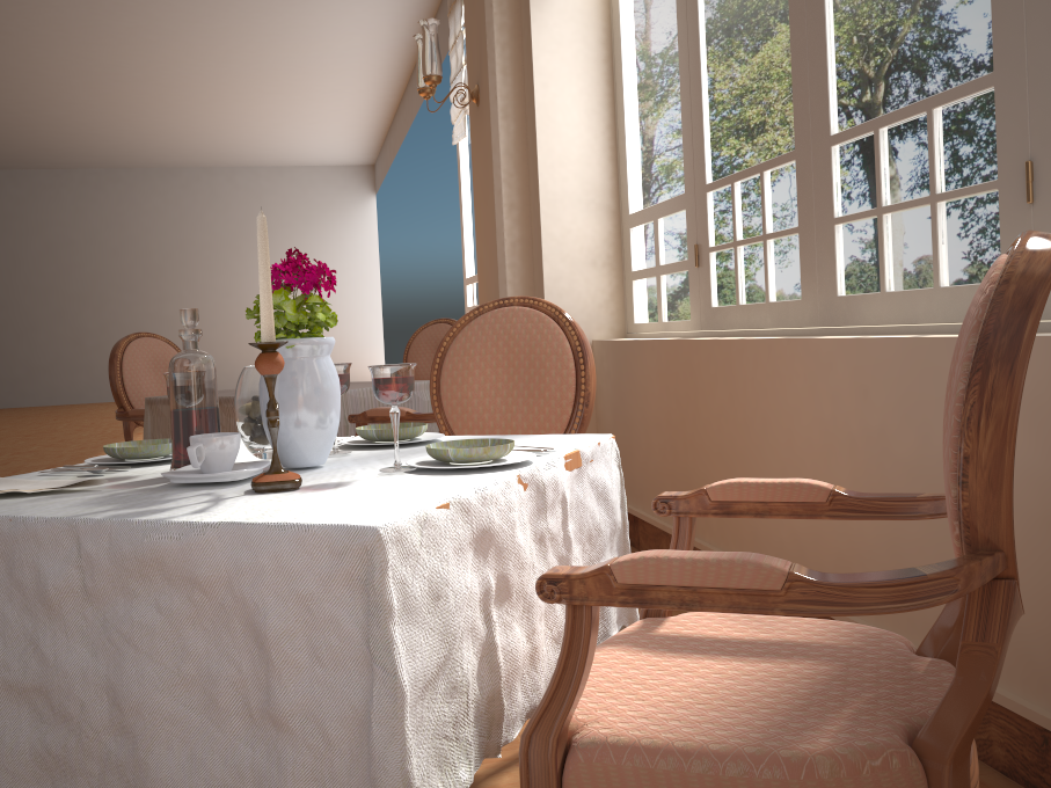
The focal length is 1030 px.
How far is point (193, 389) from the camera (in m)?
1.360
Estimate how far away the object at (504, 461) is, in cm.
135.0
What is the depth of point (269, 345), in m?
1.183
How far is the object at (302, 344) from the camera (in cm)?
140.0
